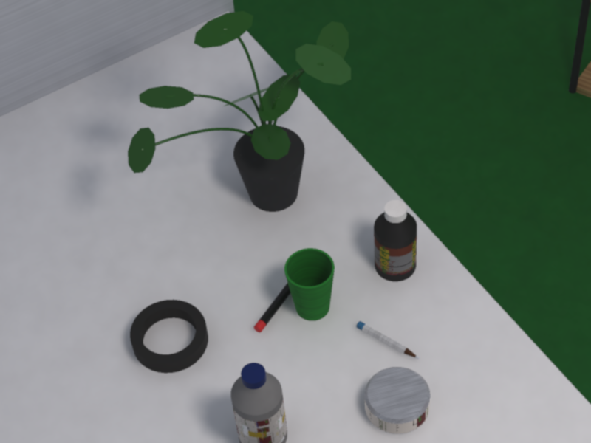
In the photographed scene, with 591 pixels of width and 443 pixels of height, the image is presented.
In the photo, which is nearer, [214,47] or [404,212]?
[404,212]

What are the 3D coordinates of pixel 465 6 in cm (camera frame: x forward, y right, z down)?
(314.1, 41.4, -52.6)

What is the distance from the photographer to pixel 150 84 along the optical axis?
2092mm

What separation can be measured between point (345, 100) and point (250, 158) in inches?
44.94

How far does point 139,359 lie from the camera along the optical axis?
1.75 m

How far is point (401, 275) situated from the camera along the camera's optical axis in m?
1.80

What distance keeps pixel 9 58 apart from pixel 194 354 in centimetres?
59.2

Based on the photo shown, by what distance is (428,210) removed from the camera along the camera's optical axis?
274.6 cm

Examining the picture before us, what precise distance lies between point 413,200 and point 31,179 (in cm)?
102.8

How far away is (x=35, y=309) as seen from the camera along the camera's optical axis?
1822mm

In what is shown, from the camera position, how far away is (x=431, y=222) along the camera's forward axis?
2.73m

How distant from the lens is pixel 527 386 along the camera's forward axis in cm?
169.6

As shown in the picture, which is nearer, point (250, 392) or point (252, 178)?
point (250, 392)

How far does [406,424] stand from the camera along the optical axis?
5.389 feet

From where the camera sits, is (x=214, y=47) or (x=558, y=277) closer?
(x=214, y=47)

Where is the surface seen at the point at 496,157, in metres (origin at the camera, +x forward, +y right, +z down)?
(2.828, 0.441, -0.141)

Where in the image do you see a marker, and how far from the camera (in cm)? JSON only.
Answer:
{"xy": [272, 308], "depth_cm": 178.3}

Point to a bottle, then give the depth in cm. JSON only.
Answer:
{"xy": [258, 406], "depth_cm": 156.9}

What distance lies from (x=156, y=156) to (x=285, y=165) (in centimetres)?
25.2
